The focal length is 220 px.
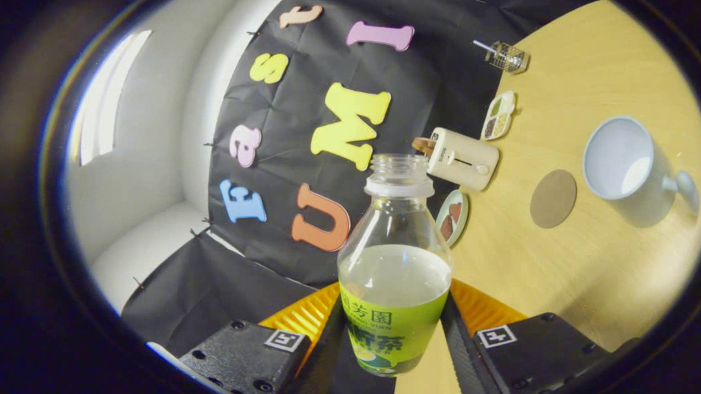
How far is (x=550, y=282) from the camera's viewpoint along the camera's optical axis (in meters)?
0.166

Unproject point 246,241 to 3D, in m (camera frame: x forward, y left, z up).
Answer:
(1.150, 0.620, -0.296)

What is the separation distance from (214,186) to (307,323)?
1.350 meters

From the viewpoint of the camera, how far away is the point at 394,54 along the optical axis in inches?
24.84

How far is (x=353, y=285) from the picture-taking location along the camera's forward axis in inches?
3.81

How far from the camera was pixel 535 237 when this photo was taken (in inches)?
9.43

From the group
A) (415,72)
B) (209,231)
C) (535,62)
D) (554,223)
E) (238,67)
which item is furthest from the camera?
(209,231)

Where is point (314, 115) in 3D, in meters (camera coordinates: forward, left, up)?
(0.813, 0.158, 0.373)

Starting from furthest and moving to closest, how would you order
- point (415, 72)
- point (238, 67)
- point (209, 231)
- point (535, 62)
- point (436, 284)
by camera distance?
point (209, 231), point (238, 67), point (415, 72), point (535, 62), point (436, 284)

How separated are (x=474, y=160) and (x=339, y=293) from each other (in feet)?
1.467

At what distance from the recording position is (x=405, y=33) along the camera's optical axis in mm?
579

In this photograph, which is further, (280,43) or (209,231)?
(209,231)

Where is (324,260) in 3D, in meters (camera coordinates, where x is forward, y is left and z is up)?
(1.000, 0.134, -0.348)

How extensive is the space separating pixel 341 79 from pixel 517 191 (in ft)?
2.497

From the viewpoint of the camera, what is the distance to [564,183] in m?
0.202

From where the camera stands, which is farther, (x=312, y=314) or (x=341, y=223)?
(x=341, y=223)

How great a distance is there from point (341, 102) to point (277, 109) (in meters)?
0.307

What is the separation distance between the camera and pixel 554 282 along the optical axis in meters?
0.158

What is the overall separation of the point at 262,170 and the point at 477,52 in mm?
1088

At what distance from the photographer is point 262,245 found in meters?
1.104

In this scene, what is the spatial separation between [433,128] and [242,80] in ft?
3.275

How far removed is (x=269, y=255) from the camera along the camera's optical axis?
108.3 cm

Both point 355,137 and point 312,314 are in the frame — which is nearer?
point 312,314
